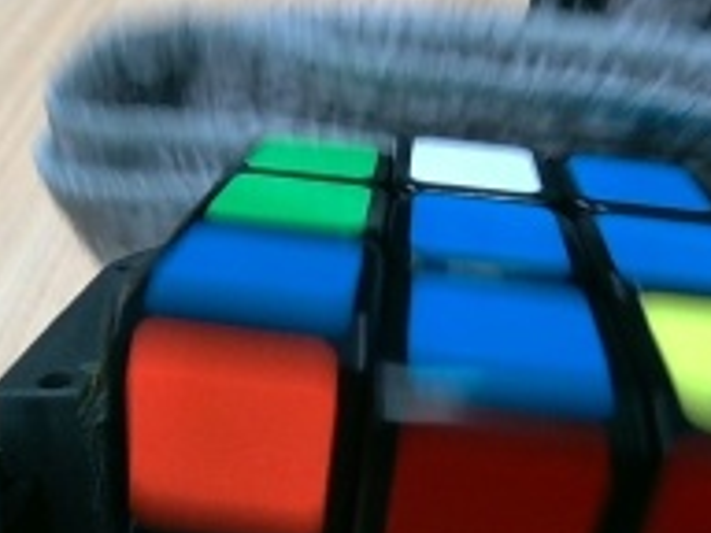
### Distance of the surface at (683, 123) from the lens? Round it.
Approx. 11 cm

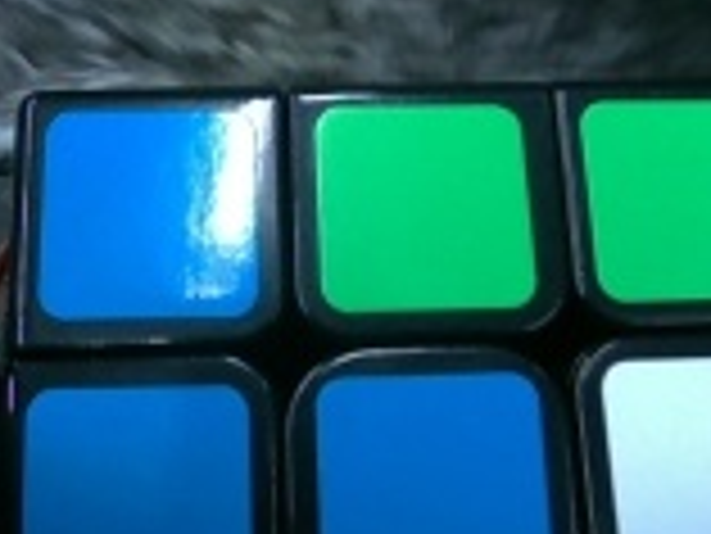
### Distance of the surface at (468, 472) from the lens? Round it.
Approx. 8 cm

